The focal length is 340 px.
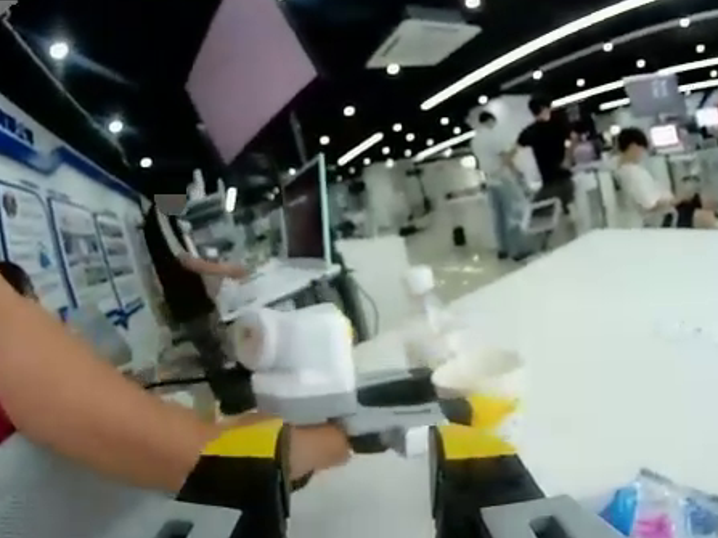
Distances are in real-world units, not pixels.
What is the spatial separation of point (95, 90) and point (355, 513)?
363.2cm

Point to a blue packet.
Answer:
(659, 517)

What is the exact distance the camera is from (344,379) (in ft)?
0.643

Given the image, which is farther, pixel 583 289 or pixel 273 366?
pixel 583 289

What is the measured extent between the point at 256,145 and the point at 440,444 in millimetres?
883

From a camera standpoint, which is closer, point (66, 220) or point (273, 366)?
point (273, 366)

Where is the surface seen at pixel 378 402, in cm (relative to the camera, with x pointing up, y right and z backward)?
(-10.7, 1.6, -26.0)

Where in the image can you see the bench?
(667, 318)

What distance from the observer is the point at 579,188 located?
2.939 m

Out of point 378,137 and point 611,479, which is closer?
point 611,479

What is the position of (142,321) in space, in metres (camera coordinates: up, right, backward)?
(-0.601, -2.507, -3.342)

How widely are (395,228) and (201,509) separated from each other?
4.761 meters

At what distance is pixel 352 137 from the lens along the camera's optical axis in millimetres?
4664

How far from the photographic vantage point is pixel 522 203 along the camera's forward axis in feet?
8.917

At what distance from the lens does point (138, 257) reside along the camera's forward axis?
3887mm

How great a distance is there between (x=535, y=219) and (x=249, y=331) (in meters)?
2.964

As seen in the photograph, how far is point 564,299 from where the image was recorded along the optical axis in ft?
1.816

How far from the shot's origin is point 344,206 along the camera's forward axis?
4.656m

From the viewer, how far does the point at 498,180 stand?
9.961 feet

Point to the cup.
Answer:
(477, 373)
